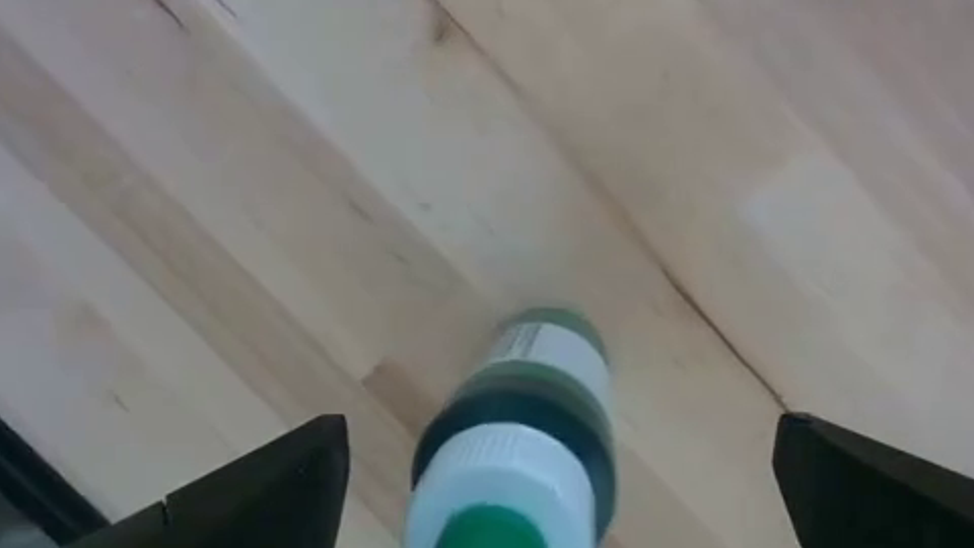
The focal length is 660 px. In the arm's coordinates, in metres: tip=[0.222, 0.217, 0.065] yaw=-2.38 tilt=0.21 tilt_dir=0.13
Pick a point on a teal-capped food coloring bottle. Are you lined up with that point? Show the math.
Teal-capped food coloring bottle: at (510, 463)
Where the gripper would land: (578, 451)
Offset right in the picture ~ -0.008 m
Offset up in the picture ~ 0.006 m
Picture right, in the arm's axes = (cos(yaw), sin(yaw)) = (cos(-2.38), sin(-2.38)) = (-0.724, -0.690)
Picture up, in the arm's axes = (-sin(yaw), cos(yaw)) = (0.690, -0.724)
Move = offset right * picture right + offset up * picture up = -0.008 * (-0.724, -0.690) + 0.006 * (0.690, -0.724) = (0.010, 0.001) m
New position = tip + move = (0.222, 0.217) + (0.010, 0.001) = (0.232, 0.218) m
Length of the move = sqrt(0.010**2 + 0.001**2) = 0.010 m
Lined up (within 0.02 m)? 0.010 < 0.02, so yes
